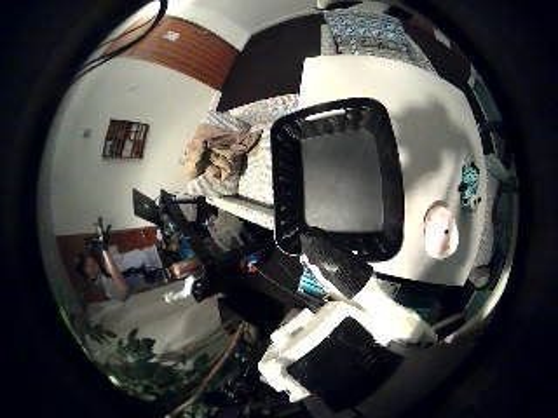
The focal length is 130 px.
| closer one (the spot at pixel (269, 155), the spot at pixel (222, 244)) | spot at pixel (269, 155) |
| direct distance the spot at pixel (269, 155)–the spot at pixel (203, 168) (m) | 0.46 |
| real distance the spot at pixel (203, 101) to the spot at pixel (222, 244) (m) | 2.51 |
